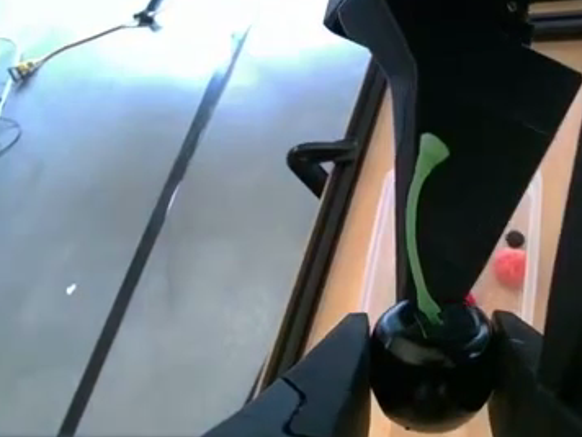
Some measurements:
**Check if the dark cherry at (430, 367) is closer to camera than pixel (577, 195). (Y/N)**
N

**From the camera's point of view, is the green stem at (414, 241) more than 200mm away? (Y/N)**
N

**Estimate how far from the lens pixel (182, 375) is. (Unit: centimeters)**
158.8cm

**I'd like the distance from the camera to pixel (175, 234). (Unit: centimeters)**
186.6cm

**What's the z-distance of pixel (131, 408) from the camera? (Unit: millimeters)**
1623mm

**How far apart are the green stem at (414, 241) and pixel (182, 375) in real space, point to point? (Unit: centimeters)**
160.0cm

